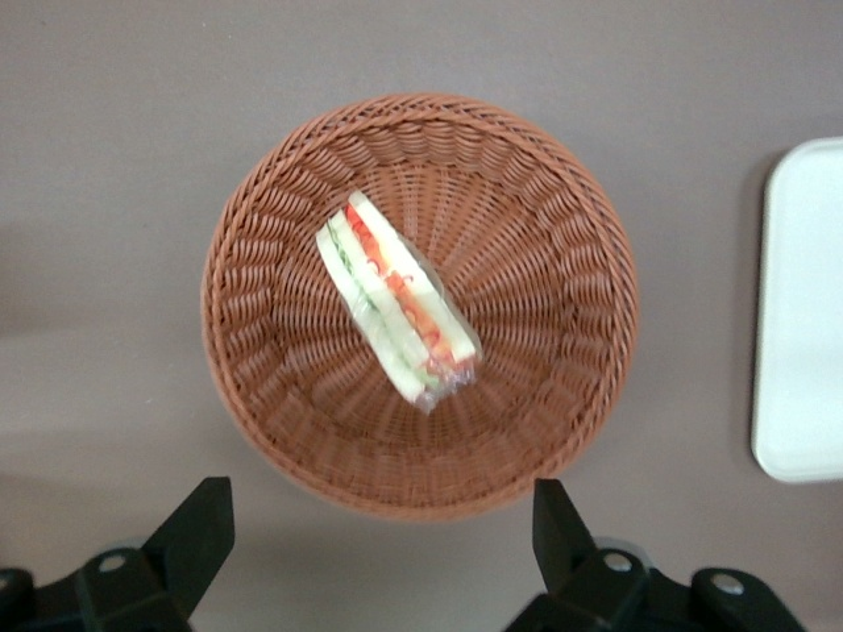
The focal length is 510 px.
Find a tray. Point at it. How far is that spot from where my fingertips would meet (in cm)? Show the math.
Where the fingertips would meet: pixel (387, 486), depth ≈ 16.3 cm
Tray: pixel (800, 316), depth ≈ 39.6 cm
Ahead = object depth - fingertip depth = 39.6 - 16.3 = 23.3 cm
Right of the fingertips ≈ 30.5 cm
Down from the fingertips ≈ -5.7 cm
Distance = sqrt(ahead^2 + right^2 + down^2) = sqrt(23.3^2 + 30.5^2 + (-5.7)^2) = 38.8 cm
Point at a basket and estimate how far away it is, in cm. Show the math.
Location: (264, 382)
Edges: (202, 306), (638, 306)
Apparent size = 638 - 202 = 436 px
True size ≈ 28.9 cm
Distance from the camera = focal length * true size / apparent size = 510 * 28.9 / 436 = 33.8 cm
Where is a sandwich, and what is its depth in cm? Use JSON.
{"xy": [394, 300], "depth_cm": 29.5}
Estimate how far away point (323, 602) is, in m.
0.449
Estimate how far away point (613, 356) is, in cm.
34.6
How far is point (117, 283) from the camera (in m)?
0.390
